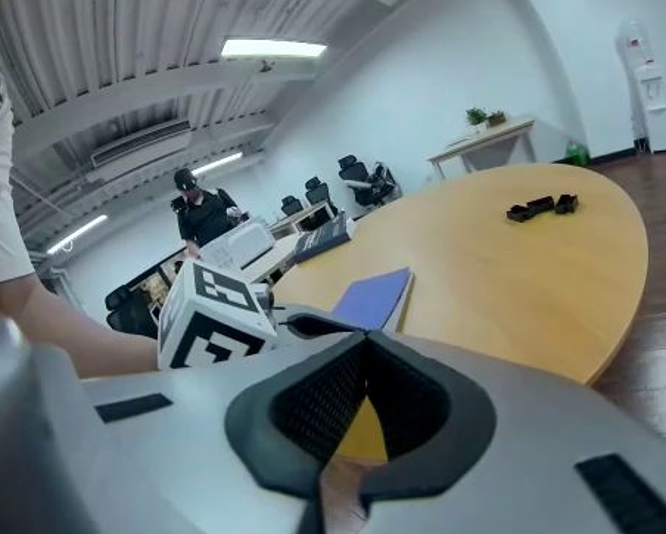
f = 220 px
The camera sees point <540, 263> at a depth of 0.23 m.
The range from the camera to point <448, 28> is 1.42 m.
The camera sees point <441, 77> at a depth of 1.88 m.
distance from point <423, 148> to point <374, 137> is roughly 0.83 m
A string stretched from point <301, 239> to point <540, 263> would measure 0.89 m.
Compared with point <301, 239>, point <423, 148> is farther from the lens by 1.65 m.
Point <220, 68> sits 1.94 m from the camera.
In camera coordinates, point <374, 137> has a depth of 3.05 m.
